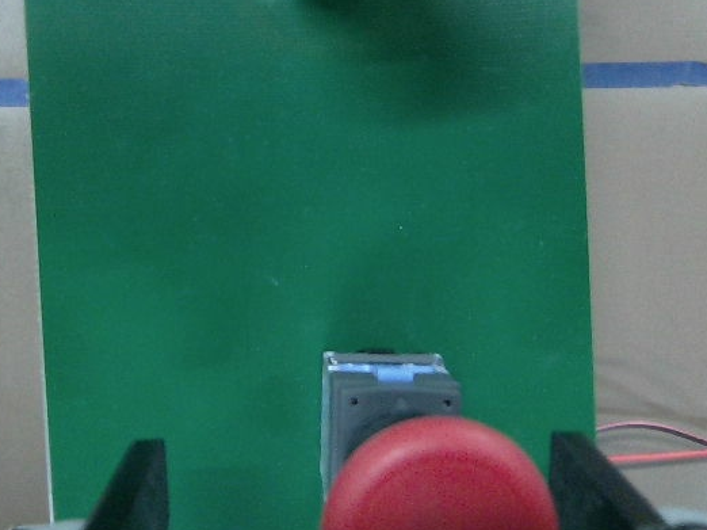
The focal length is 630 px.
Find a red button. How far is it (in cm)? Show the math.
Pixel: (435, 480)
Opposite edges: (335, 481), (543, 481)
Span in the image = 543 - 335 = 208 px
Real span: about 4.1 cm
Depth = focal length * real span / span in the image = 630 * 4.1 / 208 = 12.4 cm
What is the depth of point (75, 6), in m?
0.160
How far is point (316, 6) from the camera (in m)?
0.165
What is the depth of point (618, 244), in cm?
24.4
